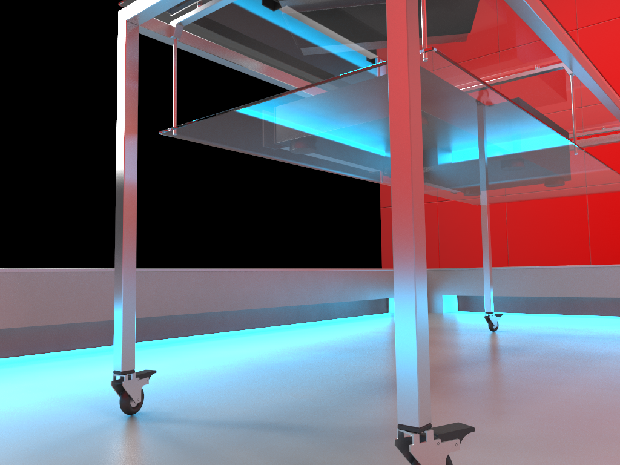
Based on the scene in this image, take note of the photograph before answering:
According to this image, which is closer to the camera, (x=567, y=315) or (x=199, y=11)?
(x=199, y=11)

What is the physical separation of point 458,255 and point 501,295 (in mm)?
1028

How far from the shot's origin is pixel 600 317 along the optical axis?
259 centimetres

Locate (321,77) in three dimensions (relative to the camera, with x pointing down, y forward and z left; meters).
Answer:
(-0.36, 1.26, -0.03)

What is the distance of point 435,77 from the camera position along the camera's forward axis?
69cm

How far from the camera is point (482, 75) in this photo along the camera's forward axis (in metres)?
1.26

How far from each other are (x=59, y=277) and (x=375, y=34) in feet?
3.48

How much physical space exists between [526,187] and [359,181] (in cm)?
249

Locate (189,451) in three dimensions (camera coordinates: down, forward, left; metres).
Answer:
(0.28, 0.69, 0.15)

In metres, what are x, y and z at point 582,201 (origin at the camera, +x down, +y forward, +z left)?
(-0.19, 3.32, -1.68)

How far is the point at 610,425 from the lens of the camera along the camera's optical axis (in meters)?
0.77

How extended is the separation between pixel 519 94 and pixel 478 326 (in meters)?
1.14

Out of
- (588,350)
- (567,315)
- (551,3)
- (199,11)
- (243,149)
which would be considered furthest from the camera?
(551,3)

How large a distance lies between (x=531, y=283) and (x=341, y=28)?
2112mm

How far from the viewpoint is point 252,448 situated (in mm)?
694

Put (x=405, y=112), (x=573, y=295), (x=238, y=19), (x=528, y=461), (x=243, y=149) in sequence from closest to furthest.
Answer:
(x=405, y=112), (x=528, y=461), (x=238, y=19), (x=243, y=149), (x=573, y=295)

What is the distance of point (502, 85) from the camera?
133 cm

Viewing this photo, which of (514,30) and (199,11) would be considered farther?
(514,30)

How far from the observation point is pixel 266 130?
93 cm

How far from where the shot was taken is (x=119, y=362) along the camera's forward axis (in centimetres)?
85

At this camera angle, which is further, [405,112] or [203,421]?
[203,421]

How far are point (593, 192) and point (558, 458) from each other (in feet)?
4.26

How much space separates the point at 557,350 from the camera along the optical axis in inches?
59.8
